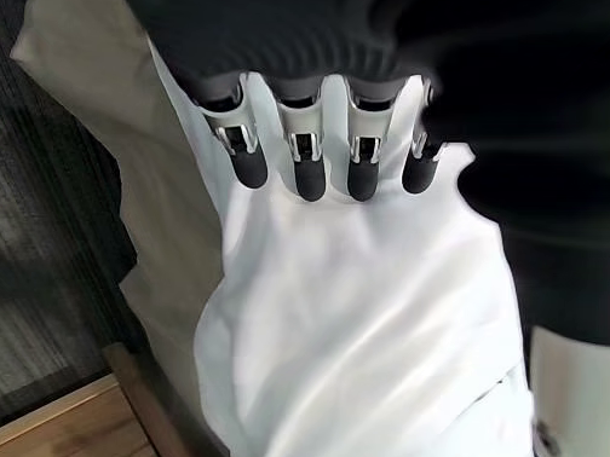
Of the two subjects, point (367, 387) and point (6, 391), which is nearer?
point (367, 387)

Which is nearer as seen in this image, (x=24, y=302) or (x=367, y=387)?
(x=367, y=387)

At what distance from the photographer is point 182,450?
53.2 cm

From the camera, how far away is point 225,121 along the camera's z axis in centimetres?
12.9

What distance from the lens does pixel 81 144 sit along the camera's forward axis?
0.640 metres

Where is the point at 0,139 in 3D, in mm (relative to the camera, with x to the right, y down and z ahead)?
(-428, -123, 582)

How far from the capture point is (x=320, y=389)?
19.5cm

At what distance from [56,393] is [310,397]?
715 mm

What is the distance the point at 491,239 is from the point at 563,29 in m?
0.180

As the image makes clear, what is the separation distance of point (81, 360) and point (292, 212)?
2.346ft

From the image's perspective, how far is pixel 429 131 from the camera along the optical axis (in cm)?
6.9

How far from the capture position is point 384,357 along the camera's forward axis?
20.0cm

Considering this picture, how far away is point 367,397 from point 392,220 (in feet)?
0.323

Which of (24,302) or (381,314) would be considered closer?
(381,314)

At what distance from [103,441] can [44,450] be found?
8.9cm

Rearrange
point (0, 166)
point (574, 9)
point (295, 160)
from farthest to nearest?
point (0, 166)
point (295, 160)
point (574, 9)

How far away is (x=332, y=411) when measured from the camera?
0.653ft

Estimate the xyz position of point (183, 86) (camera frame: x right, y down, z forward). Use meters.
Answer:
(-0.031, -0.037, 0.105)

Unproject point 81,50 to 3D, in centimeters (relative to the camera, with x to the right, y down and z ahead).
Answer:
(-17.8, -14.2, 33.4)

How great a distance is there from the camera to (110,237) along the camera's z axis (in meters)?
0.697

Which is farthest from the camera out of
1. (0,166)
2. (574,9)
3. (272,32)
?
(0,166)

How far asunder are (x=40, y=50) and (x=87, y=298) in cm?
46.7

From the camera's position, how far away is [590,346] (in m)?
0.056
